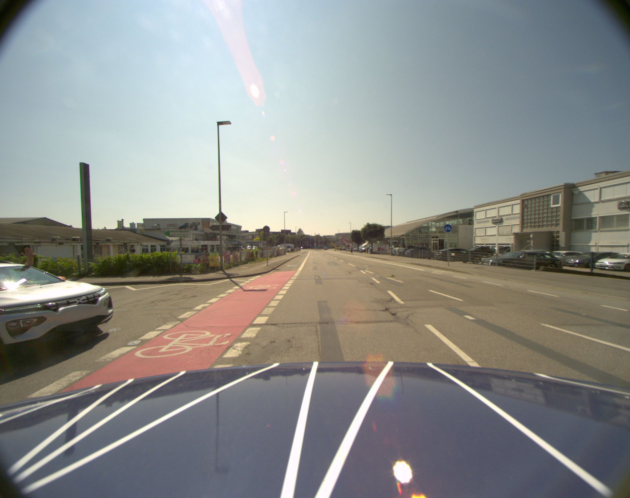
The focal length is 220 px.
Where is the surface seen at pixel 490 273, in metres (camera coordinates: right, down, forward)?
(10.10, 1.28, 12.85)

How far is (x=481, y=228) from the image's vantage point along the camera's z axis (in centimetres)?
3962

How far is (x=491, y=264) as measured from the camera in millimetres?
15294

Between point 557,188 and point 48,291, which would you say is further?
point 557,188

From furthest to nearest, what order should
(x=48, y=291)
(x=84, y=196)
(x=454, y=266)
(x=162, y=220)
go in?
1. (x=162, y=220)
2. (x=454, y=266)
3. (x=84, y=196)
4. (x=48, y=291)

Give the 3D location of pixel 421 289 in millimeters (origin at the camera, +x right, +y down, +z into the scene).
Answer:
(3992, 1419, 8402)

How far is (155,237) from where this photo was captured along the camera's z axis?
162 ft

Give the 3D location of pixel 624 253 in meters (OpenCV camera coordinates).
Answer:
(29.84, 0.24, 21.43)

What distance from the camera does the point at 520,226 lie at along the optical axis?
30.9 meters

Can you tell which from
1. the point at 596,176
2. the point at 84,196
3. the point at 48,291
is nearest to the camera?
the point at 48,291

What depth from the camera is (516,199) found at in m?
32.7

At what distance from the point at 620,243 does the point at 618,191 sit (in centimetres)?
519

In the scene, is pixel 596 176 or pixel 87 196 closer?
pixel 87 196

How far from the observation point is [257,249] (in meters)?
24.0

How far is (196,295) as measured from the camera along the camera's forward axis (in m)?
7.97

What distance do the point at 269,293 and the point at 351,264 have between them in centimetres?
1211

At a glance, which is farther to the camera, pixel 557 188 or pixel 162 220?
pixel 162 220

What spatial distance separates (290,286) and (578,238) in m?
34.8

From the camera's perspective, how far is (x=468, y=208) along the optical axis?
157 feet

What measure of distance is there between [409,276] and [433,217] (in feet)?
144

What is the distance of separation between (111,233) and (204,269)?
143ft

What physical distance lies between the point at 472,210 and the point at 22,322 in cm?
6078

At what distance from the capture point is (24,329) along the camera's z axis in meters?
3.02
